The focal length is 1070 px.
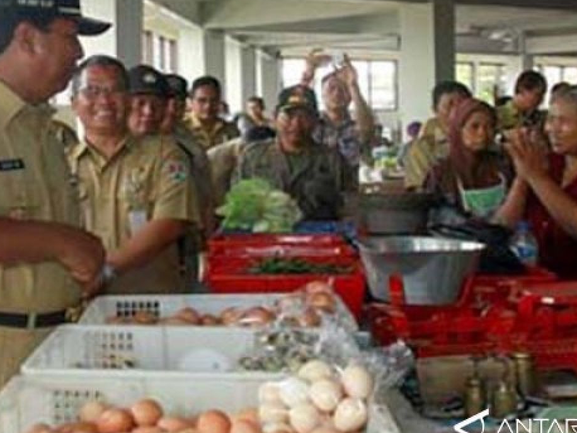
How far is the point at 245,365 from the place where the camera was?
177 centimetres

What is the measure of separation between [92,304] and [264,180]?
6.88 feet

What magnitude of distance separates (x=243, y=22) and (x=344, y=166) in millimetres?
7589

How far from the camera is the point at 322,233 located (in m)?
3.35

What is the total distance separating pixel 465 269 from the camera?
234 cm

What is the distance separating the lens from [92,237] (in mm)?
2201

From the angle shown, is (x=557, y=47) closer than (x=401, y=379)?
No

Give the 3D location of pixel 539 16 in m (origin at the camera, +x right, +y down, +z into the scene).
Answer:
(3.20, -2.55, 13.59)

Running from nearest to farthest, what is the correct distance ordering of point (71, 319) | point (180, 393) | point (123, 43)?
1. point (180, 393)
2. point (71, 319)
3. point (123, 43)

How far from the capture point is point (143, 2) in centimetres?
826

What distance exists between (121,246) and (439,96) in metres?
2.86

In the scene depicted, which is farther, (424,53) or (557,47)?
(557,47)

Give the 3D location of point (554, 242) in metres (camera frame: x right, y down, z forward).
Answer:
(0.73, 0.07, 2.91)

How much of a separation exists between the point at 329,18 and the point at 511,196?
9.95 m

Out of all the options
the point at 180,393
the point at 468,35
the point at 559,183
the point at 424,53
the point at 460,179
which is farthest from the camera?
the point at 468,35

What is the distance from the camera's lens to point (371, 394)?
153 cm

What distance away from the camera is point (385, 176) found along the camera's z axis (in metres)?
8.17

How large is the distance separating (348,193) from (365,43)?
1310cm

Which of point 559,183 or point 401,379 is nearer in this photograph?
point 401,379

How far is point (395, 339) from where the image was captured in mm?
2186

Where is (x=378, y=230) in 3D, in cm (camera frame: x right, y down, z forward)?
(27, 4, 319)

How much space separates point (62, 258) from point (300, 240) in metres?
1.08

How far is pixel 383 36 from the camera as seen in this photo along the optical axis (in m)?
14.0
